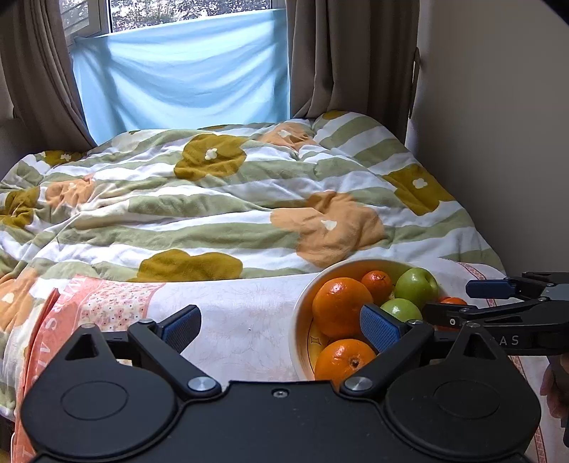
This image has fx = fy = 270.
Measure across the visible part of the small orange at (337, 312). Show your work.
Physical span ≈ 6.2 cm
Opposite edges: (328, 337), (351, 278)
Apparent span = √((351 - 328)² + (337 - 278)²) = 63 px
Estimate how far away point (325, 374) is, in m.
0.204
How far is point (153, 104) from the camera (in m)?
1.162
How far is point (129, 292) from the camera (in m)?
0.325
